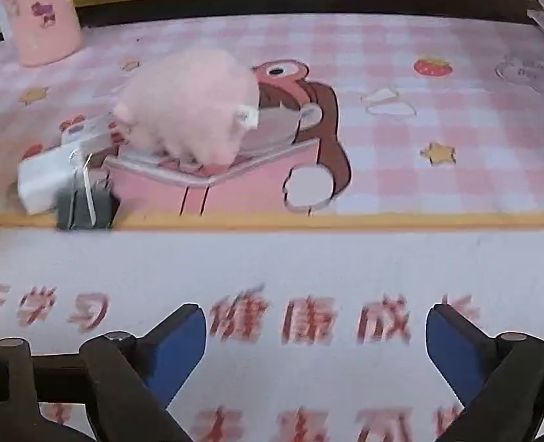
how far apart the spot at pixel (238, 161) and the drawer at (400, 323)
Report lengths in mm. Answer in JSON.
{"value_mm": null}
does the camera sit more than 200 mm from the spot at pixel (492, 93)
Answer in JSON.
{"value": true}
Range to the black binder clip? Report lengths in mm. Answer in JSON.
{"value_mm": 299}
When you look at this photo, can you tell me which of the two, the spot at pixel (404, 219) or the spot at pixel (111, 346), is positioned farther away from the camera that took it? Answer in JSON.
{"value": "spot at pixel (404, 219)"}
